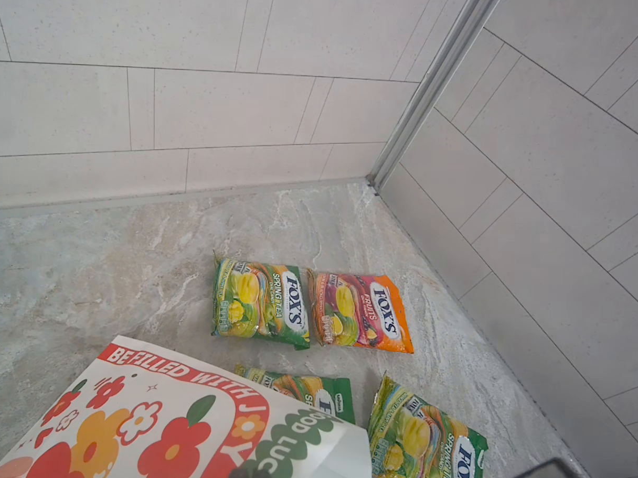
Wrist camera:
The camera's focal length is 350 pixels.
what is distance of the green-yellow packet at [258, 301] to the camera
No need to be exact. Roughly 49 centimeters from the viewpoint.
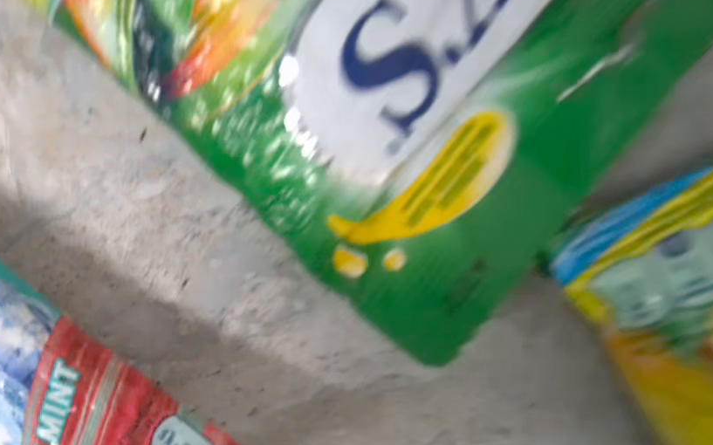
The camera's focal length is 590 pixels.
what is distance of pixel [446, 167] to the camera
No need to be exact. Roughly 13 centimeters from the viewpoint.
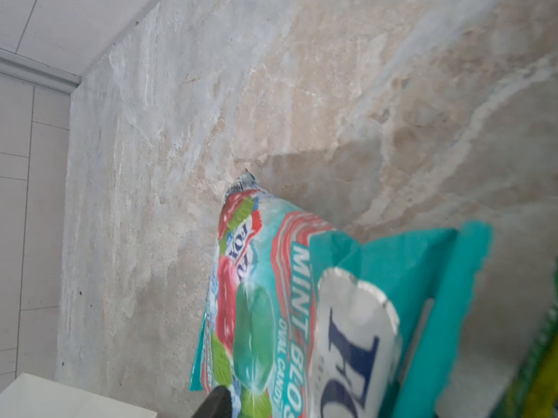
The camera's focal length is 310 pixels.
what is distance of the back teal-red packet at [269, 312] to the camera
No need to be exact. Roughly 12 centimeters from the viewpoint.
